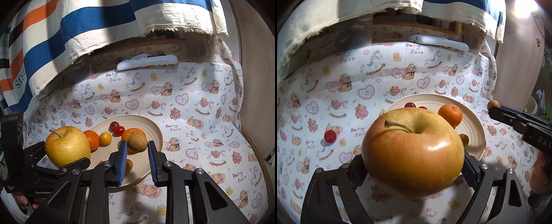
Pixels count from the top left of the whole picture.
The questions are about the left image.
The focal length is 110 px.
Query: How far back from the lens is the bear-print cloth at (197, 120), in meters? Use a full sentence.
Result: The estimated depth of the bear-print cloth at (197, 120) from the camera is 0.247 meters.
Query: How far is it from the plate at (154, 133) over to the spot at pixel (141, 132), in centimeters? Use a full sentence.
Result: The distance from the plate at (154, 133) to the spot at pixel (141, 132) is 4.2 centimeters.
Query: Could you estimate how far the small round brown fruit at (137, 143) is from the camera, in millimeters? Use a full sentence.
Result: Looking through the camera, the small round brown fruit at (137, 143) is about 113 millimeters away.
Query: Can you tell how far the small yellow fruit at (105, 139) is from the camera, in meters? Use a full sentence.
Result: Looking through the camera, the small yellow fruit at (105, 139) is about 0.222 meters away.
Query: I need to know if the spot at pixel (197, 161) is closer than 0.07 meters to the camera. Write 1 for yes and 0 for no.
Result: 0
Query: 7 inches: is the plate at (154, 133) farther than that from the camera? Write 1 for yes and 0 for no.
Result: 1
